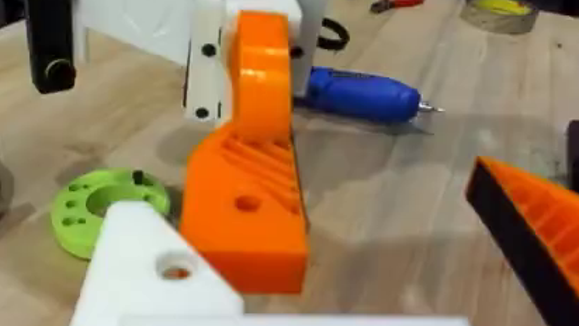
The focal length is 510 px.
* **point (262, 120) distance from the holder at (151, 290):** 87 mm
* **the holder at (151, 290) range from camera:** 117 mm
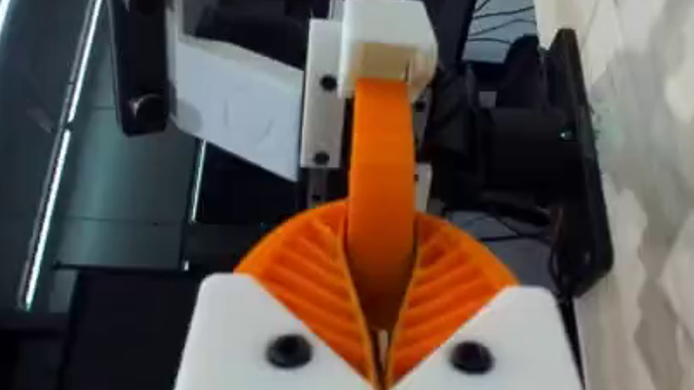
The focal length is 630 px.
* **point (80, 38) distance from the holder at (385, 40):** 3275 mm
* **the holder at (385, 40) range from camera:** 241 mm
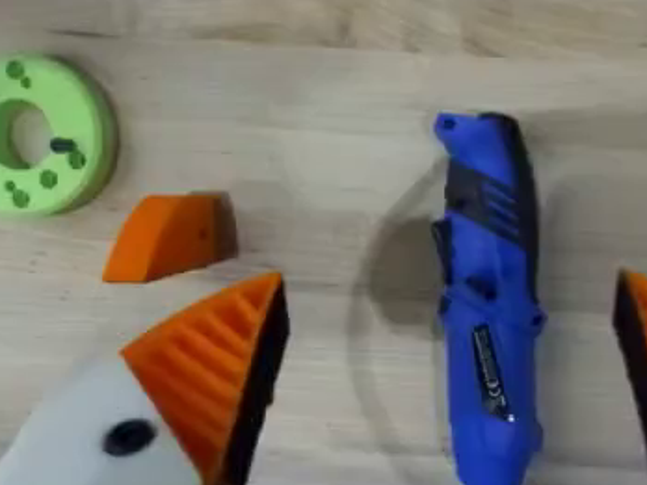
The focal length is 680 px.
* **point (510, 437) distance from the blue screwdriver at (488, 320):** 61 mm
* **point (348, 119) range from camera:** 380 mm
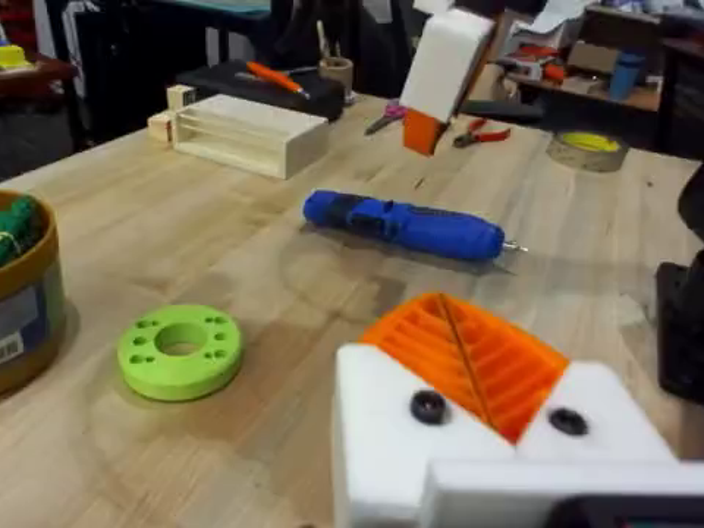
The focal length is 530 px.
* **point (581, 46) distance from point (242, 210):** 1865 mm
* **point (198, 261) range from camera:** 501 mm
